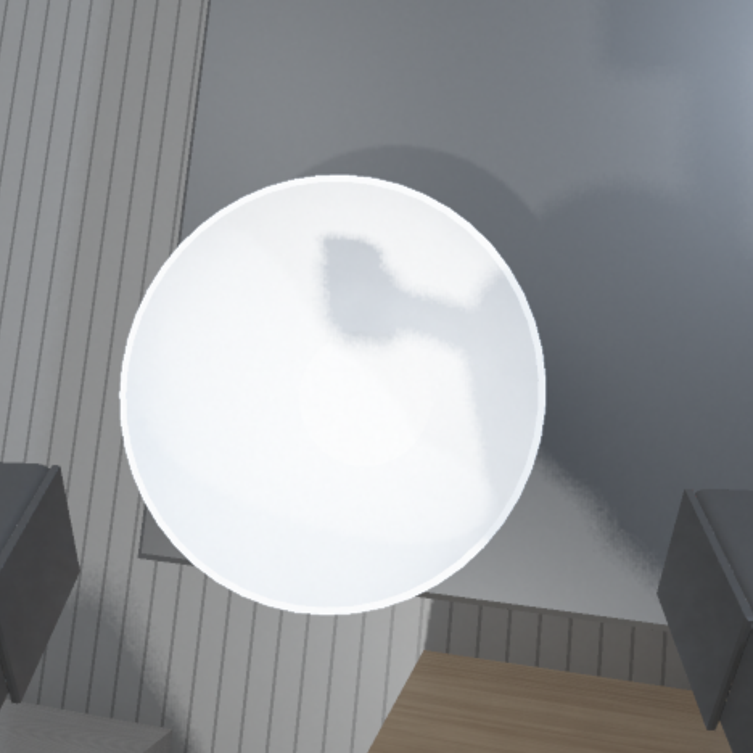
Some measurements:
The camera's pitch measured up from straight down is 12 deg.
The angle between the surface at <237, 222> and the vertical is 13 deg.
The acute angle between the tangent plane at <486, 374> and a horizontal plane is 53 deg.
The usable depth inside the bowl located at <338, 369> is 46 mm.
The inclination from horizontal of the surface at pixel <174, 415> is 62 deg.
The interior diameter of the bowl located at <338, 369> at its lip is 96 mm.
